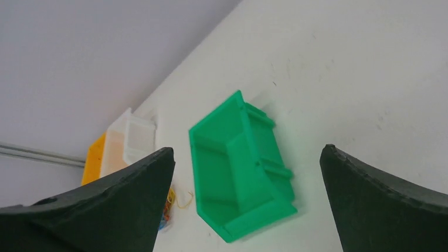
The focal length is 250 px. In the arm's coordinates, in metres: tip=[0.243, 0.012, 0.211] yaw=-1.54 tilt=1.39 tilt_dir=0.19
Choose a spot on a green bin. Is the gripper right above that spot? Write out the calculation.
Green bin: pixel (244, 191)
Spot straight below the gripper: (362, 190)
Gap right in the image ≈ -0.181 m
Gap up in the image ≈ 0.019 m
Image right, in the arm's axes = (cos(yaw), sin(yaw)) = (cos(-1.54), sin(-1.54)) = (0.031, -1.000)
Image up, in the arm's axes = (-sin(yaw), cos(yaw)) = (1.000, 0.031)
Move = gap right × image right + gap up × image up = -0.181 × (0.031, -1.000) + 0.019 × (1.000, 0.031) = (0.013, 0.182) m
Target = tip + move = (0.243, 0.012) + (0.013, 0.182) = (0.256, 0.194) m
Length of the move = √(0.013² + 0.182²) = 0.182 m
Lined up (within 0.02 m)? 0.182 ≥ 0.02, so no
